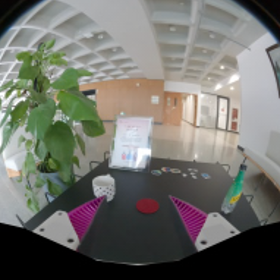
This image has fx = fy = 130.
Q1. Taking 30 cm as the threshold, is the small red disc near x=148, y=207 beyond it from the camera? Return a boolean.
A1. True

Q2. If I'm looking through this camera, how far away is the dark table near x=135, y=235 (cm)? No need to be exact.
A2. 30 cm

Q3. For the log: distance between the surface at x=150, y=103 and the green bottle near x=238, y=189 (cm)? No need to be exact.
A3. 758 cm

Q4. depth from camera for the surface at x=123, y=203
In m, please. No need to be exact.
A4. 0.46 m

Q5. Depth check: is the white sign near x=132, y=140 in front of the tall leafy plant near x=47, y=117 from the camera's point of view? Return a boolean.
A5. False

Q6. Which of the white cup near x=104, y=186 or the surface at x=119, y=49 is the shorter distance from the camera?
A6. The white cup near x=104, y=186

